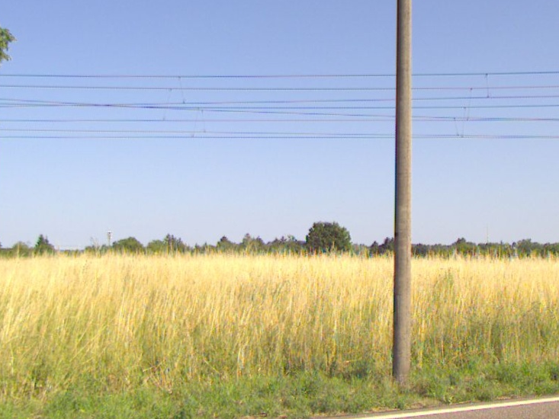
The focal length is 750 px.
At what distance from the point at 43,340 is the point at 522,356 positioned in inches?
233

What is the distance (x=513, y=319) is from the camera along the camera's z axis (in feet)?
34.4

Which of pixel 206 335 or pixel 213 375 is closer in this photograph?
pixel 213 375

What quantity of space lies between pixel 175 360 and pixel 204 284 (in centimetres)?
281

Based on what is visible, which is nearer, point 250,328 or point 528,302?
point 250,328

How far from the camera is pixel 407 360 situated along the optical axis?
9.40 meters

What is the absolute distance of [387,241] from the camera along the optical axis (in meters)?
8.43

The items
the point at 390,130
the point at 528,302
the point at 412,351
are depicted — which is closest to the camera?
the point at 390,130

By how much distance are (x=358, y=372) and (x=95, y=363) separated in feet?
9.65

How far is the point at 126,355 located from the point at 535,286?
6.54m

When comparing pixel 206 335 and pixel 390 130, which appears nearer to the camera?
pixel 390 130

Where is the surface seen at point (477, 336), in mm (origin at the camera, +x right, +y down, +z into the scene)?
(2716, 1675, 10144)

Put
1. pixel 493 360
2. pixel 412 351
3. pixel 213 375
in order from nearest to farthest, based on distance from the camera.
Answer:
pixel 213 375
pixel 493 360
pixel 412 351

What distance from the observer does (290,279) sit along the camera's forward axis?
12.5m

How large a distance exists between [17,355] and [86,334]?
768mm

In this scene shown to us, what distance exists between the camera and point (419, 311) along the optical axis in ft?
40.1

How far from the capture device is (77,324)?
372 inches

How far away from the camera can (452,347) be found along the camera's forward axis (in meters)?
9.96

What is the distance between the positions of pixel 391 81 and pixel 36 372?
492 cm

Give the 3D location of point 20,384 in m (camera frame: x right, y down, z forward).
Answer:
(-2.68, 1.75, 7.77)

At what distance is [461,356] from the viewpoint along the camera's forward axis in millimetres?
9529

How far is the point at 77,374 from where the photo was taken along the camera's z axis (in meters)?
7.50

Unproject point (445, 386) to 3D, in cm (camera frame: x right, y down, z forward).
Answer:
(181, 186, 804)
